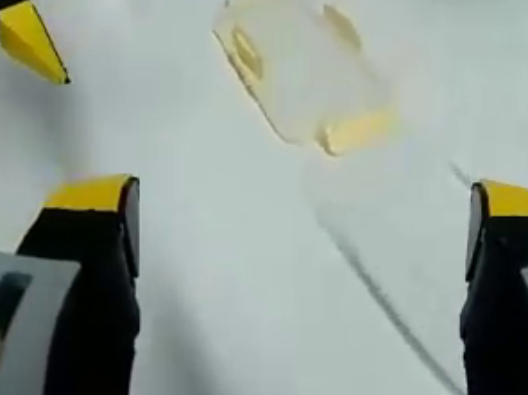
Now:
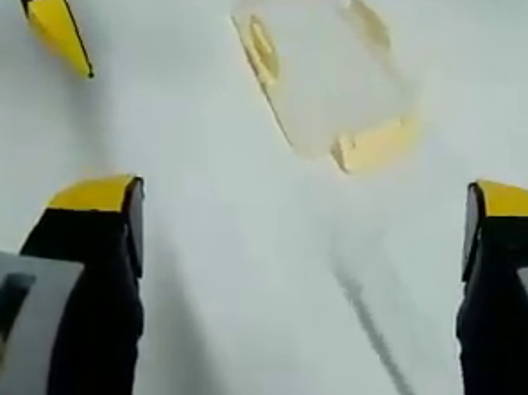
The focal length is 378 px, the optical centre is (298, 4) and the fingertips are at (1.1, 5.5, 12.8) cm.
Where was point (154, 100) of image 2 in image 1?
[147, 109]
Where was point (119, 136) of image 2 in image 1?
[114, 143]
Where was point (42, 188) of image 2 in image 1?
[39, 194]
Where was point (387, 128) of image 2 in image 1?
[367, 116]
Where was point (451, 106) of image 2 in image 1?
[425, 94]
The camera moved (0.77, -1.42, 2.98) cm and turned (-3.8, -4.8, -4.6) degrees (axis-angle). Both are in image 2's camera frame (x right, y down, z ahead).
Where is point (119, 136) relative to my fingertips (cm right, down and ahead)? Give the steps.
Same point in image 1: (114, 143)
Lens distortion: noticeable, but triangulation still works here
Without the rotation = (114, 143) rotated by (3.8, 4.8, 4.6) degrees = (146, 98)
Disparity in y = 98 - 136 = -38 px
Pixels from centre = 98 - 4 = 94 px
Depth = (focal length × move down - pixels from centre × move ahead) / disparity = (378 × (-1.42) - 94 × 2.98) / (-38) = (-536.76 - 280.12) / (-38) = -816.88 / (-38) = 21.5 cm
Right of the camera ≈ -11.6 cm
Down from the camera ≈ 8.6 cm
From the fingertips = (right, down, depth) - fingertips = (-11.6, 8.6, 21.5) - (1.1, 5.5, 12.8) = (-12.7, 3.1, 8.7) cm
Between the fingers? no
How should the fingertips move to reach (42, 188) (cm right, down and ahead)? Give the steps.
Same point in image 1: (39, 194)
Lens distortion: too large to triangulate
Depth ≈ 17.5 cm
Right of the camera ≈ -16.0 cm
Down from the camera ≈ 11.5 cm
From the fingertips = (right, down, depth) - fingertips = (-16.0, 11.5, 17.5) - (1.1, 5.5, 12.8) = (-17.1, 6.0, 4.7) cm
Between the fingers? no
